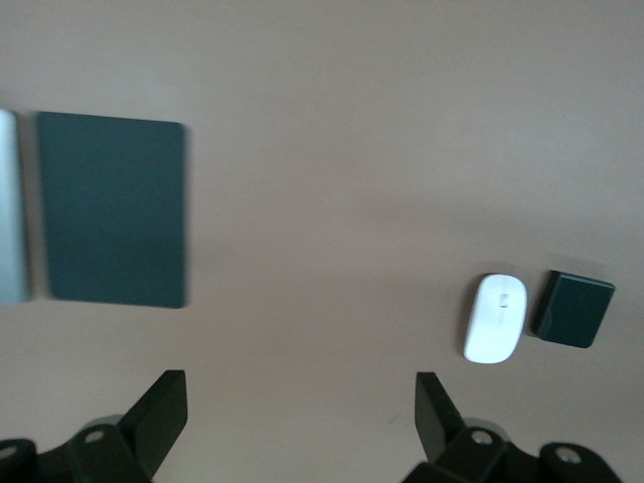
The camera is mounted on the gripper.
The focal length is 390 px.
How far into the scene is the surface at 548,388, counting from the camera? Reply in plain English.
Answer:
The depth is 49.4 cm.
Of the mouse at 496,319 and the surface at 185,422, which has the smaller depth? Reply in plain English.
Answer:
That would be the surface at 185,422.
What's the z-distance of the phone at 575,310 from the camera? Reply in plain English.
Answer:
About 45.7 cm from the camera.
Is the surface at 545,350 in front of the surface at 429,106, as seen from the camera? (Y/N)
Answer:
N
Estimate depth: the surface at 497,333. Reply in plain English.
Answer:
Roughly 45.0 cm from the viewpoint.
Please report the distance between the lens and the surface at 389,451. Reply in plain English.
Answer:
Maybe 50.6 cm.
